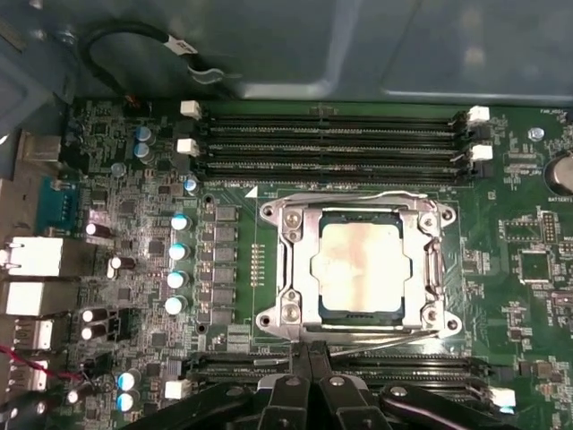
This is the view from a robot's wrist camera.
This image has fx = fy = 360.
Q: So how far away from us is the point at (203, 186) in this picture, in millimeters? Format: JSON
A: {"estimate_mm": 189}
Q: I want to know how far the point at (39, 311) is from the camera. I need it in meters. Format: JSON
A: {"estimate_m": 0.153}
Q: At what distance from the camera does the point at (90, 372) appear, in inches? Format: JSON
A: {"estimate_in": 6.3}
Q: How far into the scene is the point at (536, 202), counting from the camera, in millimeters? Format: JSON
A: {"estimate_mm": 188}
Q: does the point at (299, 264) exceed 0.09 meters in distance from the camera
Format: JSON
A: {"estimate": true}
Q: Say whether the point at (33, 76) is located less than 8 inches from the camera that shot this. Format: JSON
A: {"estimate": true}
